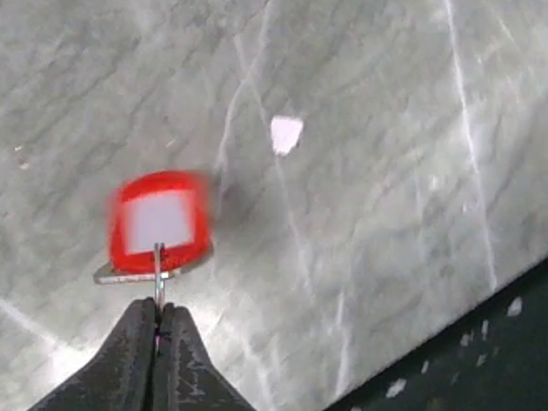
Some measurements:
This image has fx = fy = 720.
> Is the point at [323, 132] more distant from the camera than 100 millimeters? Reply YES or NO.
YES.
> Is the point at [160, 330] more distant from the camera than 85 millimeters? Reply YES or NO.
YES.
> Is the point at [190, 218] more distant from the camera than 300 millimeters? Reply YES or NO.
NO.
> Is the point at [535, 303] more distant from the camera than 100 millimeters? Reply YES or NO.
YES.
